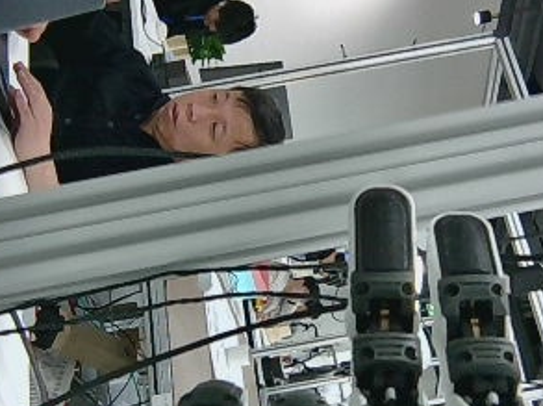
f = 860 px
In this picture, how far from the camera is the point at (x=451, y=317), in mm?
245 mm

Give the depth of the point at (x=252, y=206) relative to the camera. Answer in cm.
50 cm

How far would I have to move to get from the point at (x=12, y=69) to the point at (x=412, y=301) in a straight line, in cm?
129 cm

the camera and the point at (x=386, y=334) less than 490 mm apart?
Yes

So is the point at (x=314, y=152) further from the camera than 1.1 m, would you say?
No

